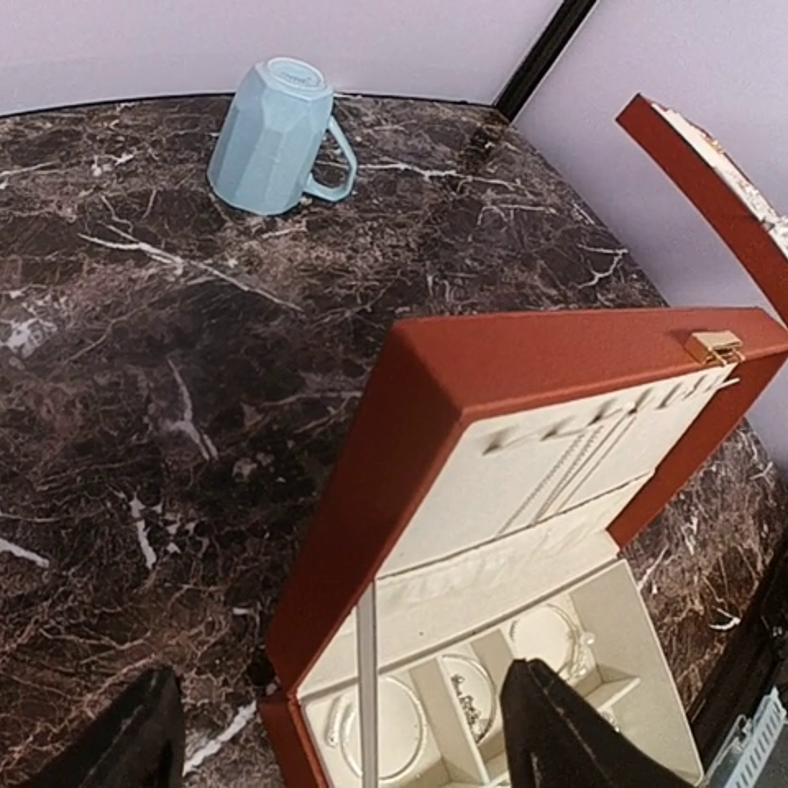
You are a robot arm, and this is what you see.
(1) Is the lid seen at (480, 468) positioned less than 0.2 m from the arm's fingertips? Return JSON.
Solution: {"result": true}
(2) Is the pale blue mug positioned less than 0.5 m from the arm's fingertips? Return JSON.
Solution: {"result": true}
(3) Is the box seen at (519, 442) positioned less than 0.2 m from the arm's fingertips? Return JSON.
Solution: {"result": true}
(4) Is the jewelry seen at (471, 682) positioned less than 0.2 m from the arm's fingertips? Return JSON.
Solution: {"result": false}
